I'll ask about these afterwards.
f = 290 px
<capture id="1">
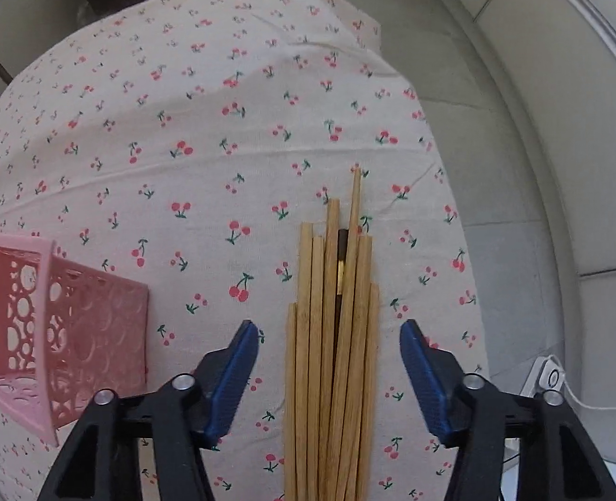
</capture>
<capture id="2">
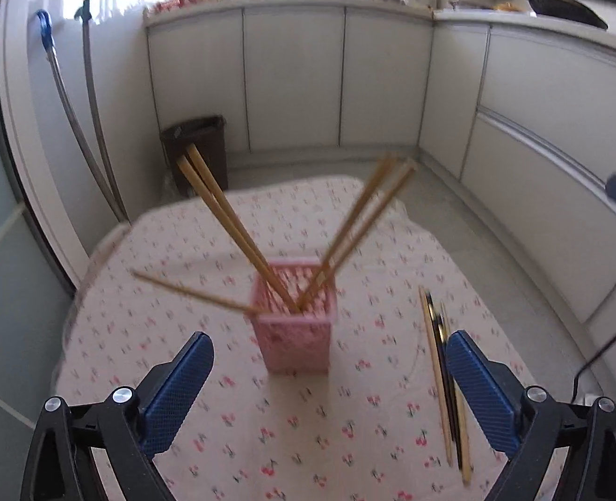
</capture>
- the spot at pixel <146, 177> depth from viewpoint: 94.0 centimeters
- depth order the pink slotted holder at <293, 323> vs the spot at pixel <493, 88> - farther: The spot at pixel <493, 88>
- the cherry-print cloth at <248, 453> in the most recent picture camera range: 22.1 centimeters
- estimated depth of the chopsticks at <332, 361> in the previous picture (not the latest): 16.5 centimeters
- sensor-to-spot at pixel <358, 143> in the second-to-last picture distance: 19.5 centimeters
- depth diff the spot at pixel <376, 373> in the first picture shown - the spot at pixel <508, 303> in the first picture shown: -29.0 centimeters
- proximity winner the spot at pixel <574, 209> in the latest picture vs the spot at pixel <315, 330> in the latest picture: The spot at pixel <315, 330> in the latest picture
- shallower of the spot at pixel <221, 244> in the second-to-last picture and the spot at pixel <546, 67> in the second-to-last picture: The spot at pixel <221, 244> in the second-to-last picture
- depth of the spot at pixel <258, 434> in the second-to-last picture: 15.3 centimeters
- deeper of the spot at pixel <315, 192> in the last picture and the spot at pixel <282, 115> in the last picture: The spot at pixel <282, 115> in the last picture
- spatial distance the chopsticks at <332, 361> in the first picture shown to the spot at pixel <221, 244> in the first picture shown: 9.9 centimeters
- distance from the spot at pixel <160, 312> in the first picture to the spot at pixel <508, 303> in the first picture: 56.8 centimeters
